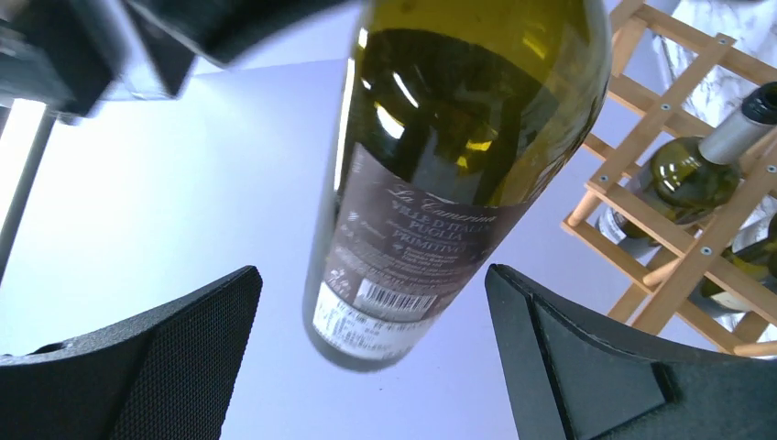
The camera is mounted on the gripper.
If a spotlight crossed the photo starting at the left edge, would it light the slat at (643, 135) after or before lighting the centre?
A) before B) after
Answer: B
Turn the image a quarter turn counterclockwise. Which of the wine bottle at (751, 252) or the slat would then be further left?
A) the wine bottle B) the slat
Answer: B
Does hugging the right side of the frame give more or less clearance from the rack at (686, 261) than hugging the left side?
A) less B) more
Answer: A
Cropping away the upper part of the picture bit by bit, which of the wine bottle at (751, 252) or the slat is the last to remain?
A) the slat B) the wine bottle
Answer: B
